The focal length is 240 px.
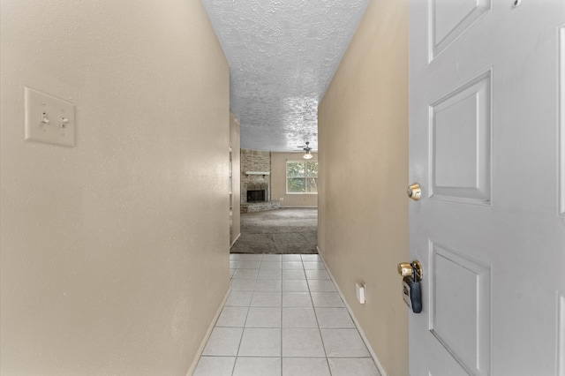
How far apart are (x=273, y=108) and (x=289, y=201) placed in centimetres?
710

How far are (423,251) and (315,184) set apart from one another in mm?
10065

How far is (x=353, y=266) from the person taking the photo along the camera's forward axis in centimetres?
203

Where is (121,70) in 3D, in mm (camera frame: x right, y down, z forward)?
(-565, -413, 834)

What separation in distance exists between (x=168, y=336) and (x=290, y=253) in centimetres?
295

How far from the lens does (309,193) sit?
10.8 m

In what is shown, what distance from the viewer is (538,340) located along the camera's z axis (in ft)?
1.26

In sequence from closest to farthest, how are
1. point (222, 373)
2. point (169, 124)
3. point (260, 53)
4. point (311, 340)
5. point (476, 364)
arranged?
point (476, 364)
point (169, 124)
point (222, 373)
point (311, 340)
point (260, 53)

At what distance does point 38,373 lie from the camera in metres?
0.56

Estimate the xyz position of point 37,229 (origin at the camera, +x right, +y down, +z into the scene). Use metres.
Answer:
(-0.57, 0.10, 0.56)

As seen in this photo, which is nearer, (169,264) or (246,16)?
(169,264)

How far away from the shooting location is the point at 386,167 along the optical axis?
1370 mm

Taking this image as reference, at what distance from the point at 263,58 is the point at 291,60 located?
0.28 m

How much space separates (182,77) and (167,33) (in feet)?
0.73

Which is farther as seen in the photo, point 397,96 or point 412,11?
point 397,96

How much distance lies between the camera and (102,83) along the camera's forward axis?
2.46 feet

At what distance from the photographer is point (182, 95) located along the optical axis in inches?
52.6

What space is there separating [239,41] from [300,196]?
8941 mm

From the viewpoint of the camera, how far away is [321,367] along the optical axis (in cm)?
156

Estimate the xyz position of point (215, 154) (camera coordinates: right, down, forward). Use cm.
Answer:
(-58, -29, 209)

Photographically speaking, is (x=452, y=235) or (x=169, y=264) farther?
(x=169, y=264)

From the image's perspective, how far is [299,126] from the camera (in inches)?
208

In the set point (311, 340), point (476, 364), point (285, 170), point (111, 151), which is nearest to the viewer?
point (476, 364)
